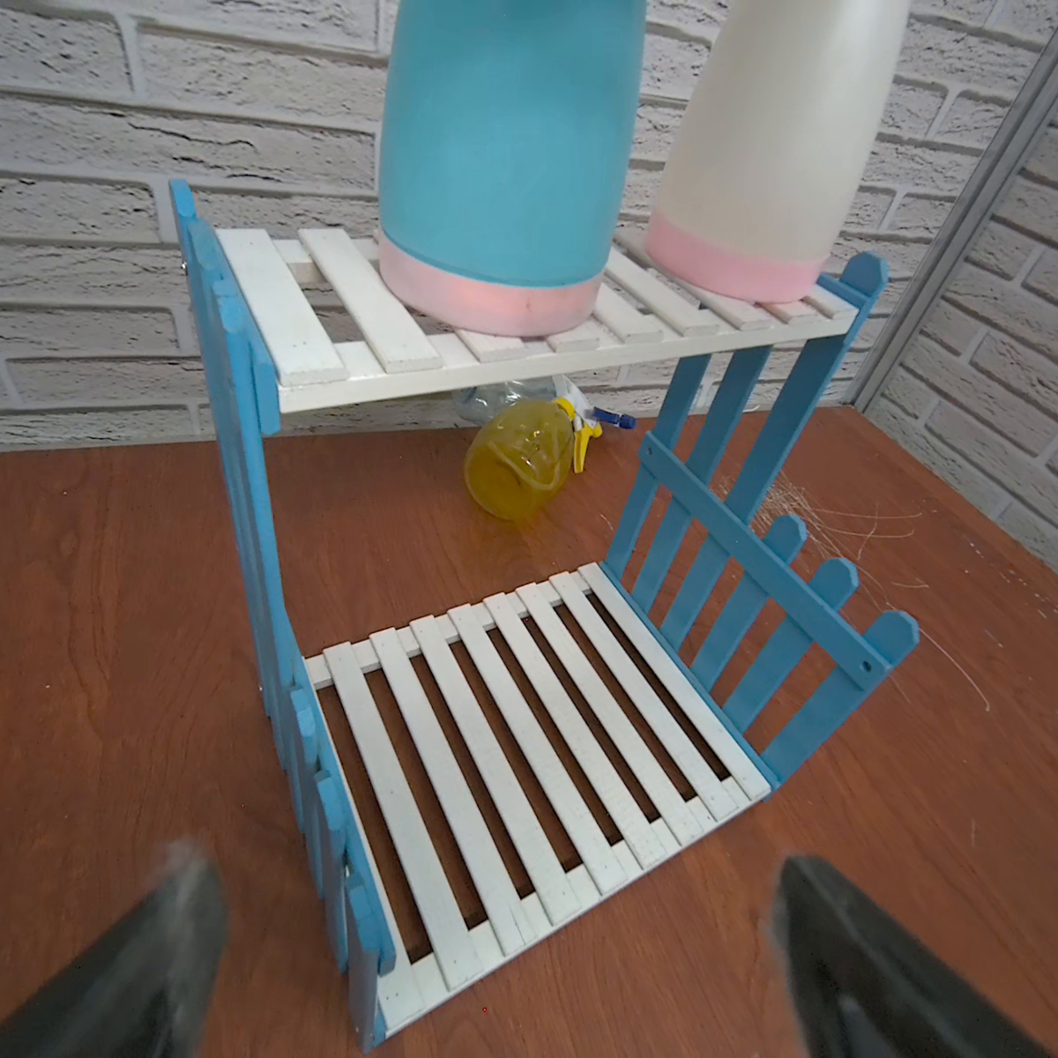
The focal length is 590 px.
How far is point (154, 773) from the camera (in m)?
0.36
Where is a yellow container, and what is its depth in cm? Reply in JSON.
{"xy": [521, 450], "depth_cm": 54.0}
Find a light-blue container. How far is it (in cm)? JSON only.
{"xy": [515, 78], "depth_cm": 15.6}
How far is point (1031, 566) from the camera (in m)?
0.67
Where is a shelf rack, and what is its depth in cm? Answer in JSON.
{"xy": [274, 361], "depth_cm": 17.0}
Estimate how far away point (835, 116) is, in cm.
22.5
